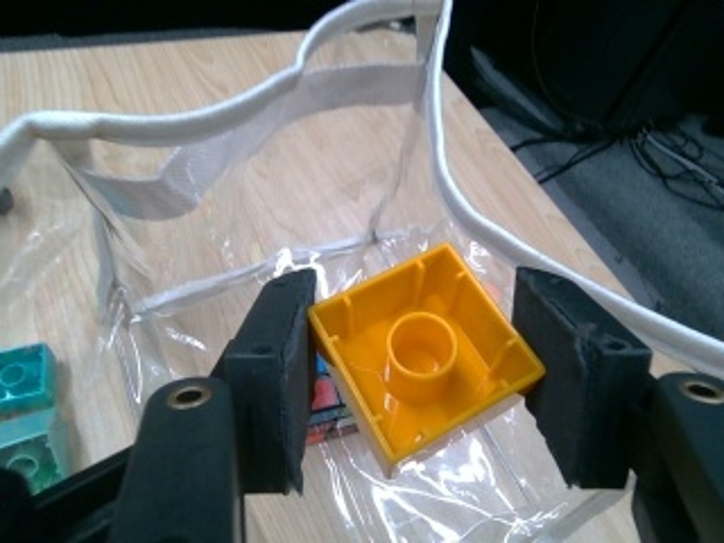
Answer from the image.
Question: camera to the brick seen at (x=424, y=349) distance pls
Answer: Somewhere near 9.9 cm.

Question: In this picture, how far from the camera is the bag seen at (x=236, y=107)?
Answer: It's 15.1 cm away.

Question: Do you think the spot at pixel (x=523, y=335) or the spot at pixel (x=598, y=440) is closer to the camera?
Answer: The spot at pixel (x=598, y=440), by the look of it.

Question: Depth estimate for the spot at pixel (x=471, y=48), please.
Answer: Approximately 156.5 cm.

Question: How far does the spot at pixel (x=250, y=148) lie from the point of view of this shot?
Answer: 21.5 cm or so.

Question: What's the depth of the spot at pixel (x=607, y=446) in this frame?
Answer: Close to 7.2 cm.

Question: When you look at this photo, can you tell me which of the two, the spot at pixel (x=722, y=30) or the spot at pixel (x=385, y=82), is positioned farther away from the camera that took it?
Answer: The more distant is the spot at pixel (x=722, y=30).

